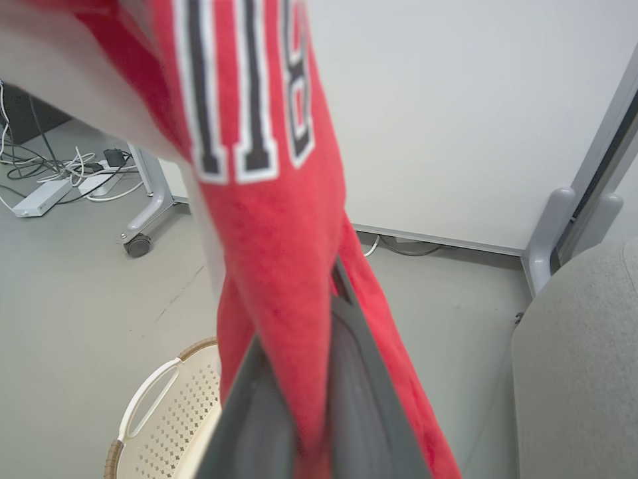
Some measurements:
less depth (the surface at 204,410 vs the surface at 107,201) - The surface at 204,410
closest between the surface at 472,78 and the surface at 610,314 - The surface at 610,314
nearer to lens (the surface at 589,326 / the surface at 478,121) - The surface at 589,326
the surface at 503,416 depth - 20.5 inches
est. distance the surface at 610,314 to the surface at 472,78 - 16.0 inches
